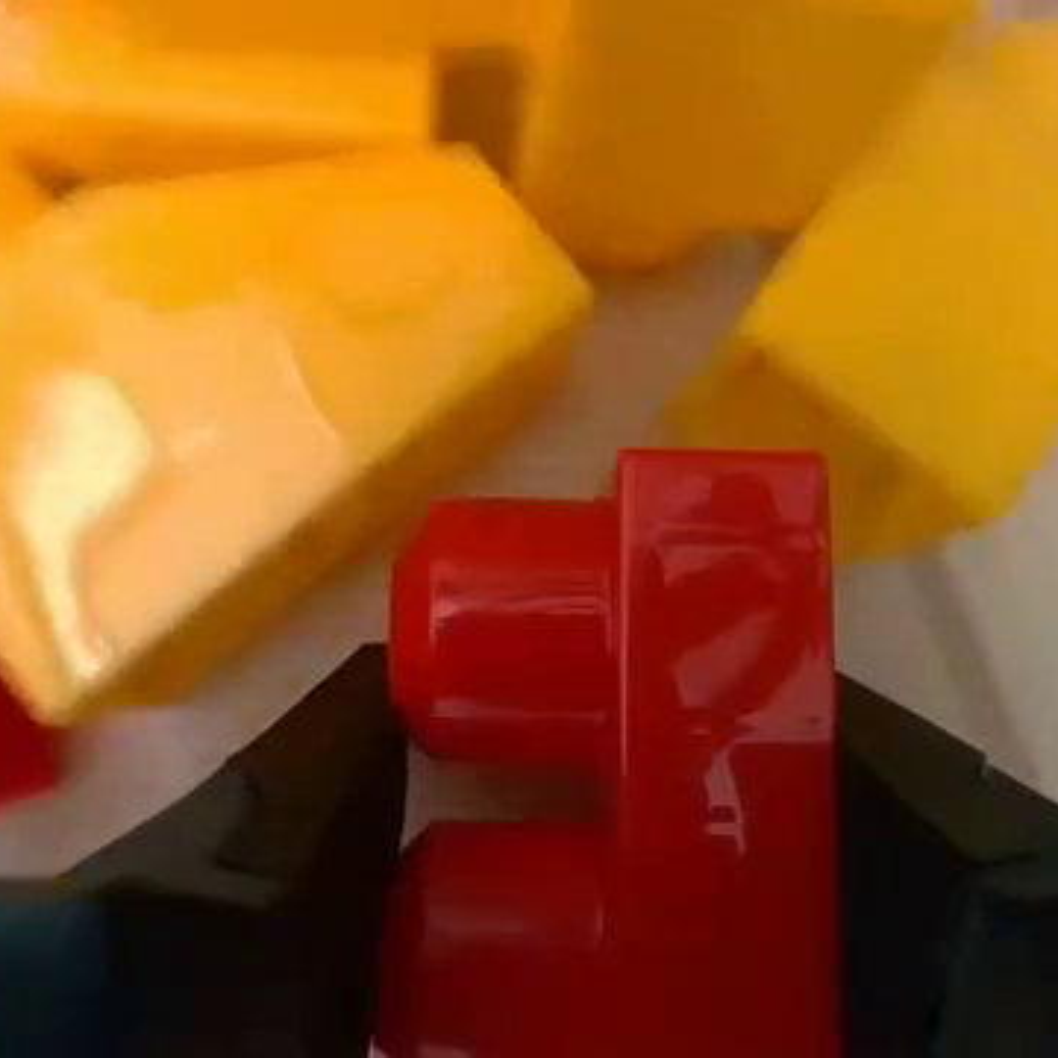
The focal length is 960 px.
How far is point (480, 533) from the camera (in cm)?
8.5
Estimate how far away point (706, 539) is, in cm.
7.7
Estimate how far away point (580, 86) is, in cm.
7.6
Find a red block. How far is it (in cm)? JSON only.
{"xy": [609, 621], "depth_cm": 7.9}
